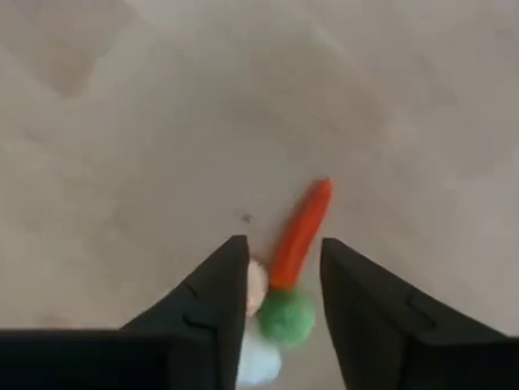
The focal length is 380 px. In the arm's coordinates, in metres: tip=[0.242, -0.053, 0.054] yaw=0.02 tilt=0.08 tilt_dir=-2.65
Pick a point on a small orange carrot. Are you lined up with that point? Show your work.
Small orange carrot: pixel (301, 232)
Spot straight below the gripper: (287, 173)
Offset right in the image ≈ 0.006 m
Offset up in the image ≈ -0.026 m
Image right, in the arm's axes = (cos(yaw), sin(yaw)) = (cos(0.02), sin(0.02)) = (1.000, 0.020)
Image up, in the arm's axes = (-sin(yaw), cos(yaw)) = (-0.020, 1.000)
Move = offset right × image right + offset up × image up = 0.006 × (1.000, 0.020) + (-0.026) × (-0.020, 1.000) = (0.007, -0.026) m
New position = tip + move = (0.242, -0.053) + (0.007, -0.026) = (0.249, -0.079) m
Distance to move = √(0.007² + (-0.026)²) = 0.027 m
Lined up (within 0.02 m)? 0.027 ≥ 0.02, so no
